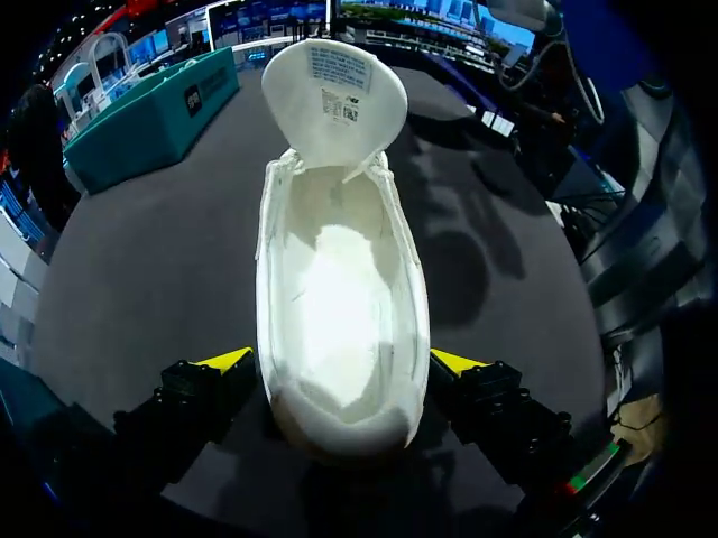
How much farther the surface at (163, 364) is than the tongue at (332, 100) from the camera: 1.7 in.
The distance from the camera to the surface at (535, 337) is 7.1 in.
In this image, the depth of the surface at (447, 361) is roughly 3.4 in.
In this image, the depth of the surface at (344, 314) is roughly 6.6 in.
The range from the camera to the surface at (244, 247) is 8.3 in.
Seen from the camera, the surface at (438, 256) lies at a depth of 8.7 in.
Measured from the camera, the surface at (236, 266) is 7.9 in away.
